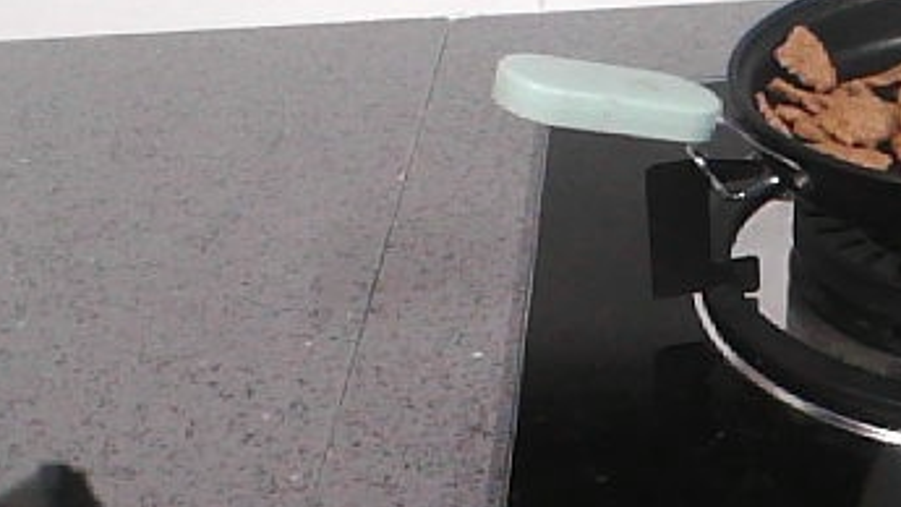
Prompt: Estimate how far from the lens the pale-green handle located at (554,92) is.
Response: Looks like 13.1 inches.

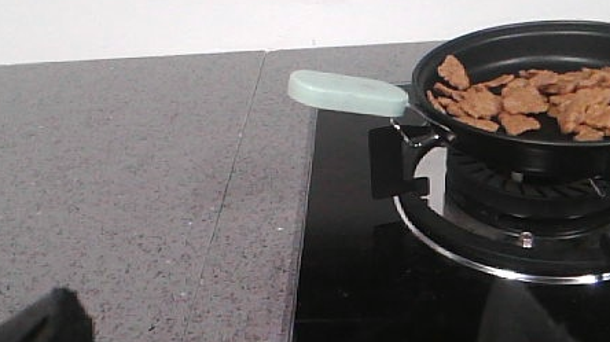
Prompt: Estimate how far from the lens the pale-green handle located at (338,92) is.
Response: Looks like 13.1 inches.

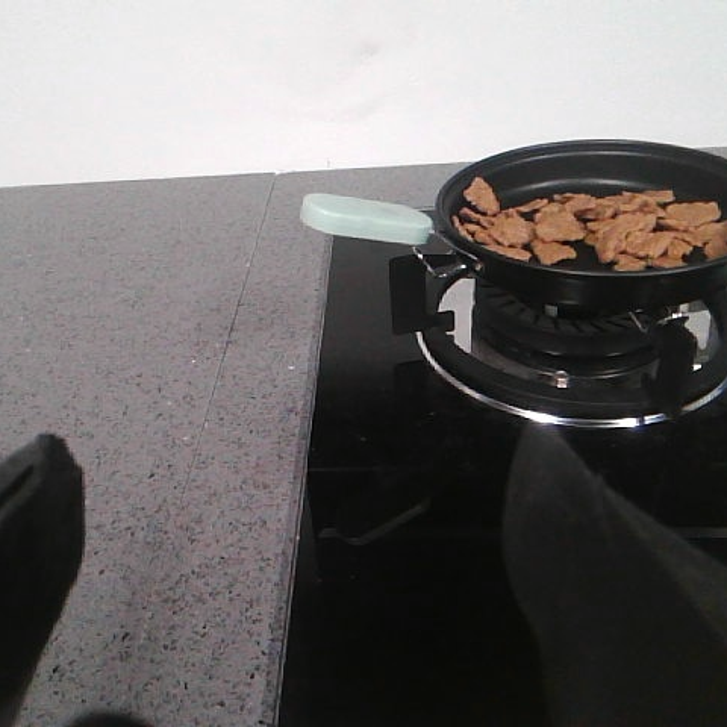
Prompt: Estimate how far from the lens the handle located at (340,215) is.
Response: Looks like 13.1 inches.

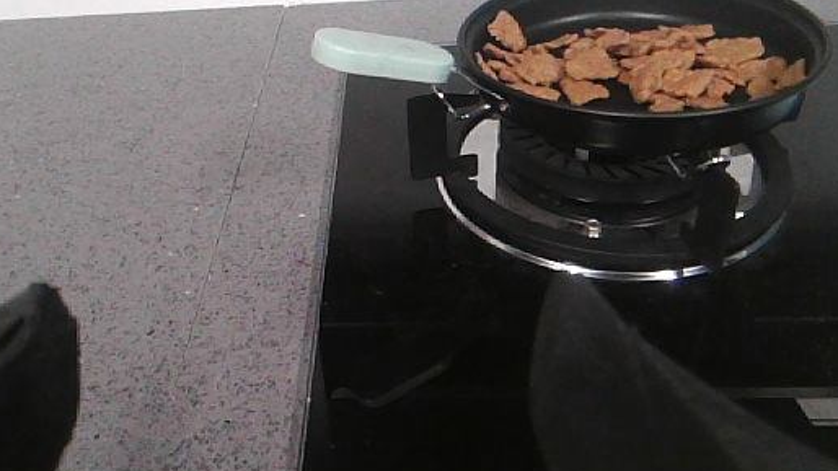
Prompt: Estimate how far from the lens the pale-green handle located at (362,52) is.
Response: Looks like 13.1 inches.

